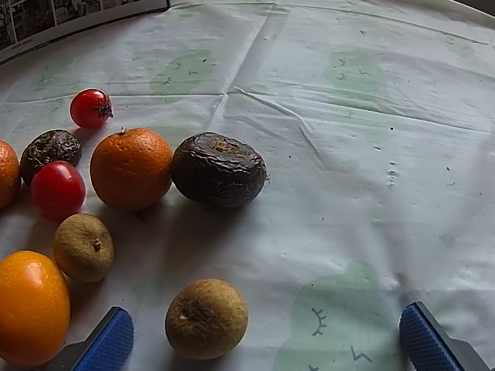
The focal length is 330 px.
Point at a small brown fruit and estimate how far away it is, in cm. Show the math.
Location: (208, 315)
Endpoints: (180, 291), (231, 349)
Size in the image = sqrt((231 - 180)**2 + (349 - 291)**2) = 77 px
Real size ~ 2.4 cm
Distance from the camera = focal length * real size / size in the image = 330 * 2.4 / 77 = 10.3 cm
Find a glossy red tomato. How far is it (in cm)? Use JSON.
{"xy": [58, 190], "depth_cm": 12.8}
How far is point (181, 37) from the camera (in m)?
0.257
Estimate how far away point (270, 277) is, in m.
0.124
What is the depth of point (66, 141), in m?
0.151
